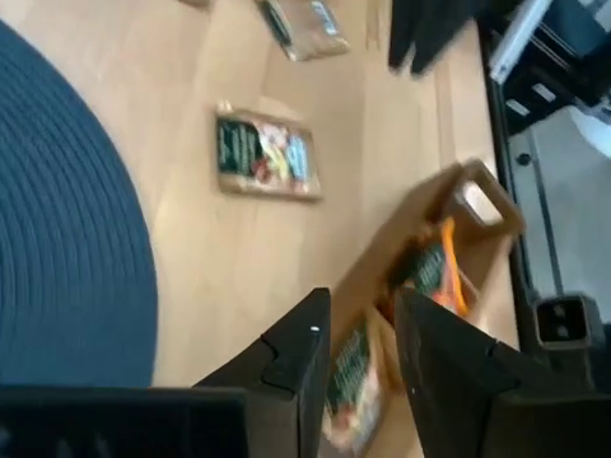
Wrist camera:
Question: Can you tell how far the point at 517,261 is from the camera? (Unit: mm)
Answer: 407 mm

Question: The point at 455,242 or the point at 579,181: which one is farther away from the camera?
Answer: the point at 579,181

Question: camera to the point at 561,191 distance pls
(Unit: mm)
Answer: 2356 mm

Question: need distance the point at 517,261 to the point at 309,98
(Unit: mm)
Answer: 262 mm

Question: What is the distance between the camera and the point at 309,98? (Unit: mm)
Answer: 327 mm

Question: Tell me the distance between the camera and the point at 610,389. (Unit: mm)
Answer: 327 mm

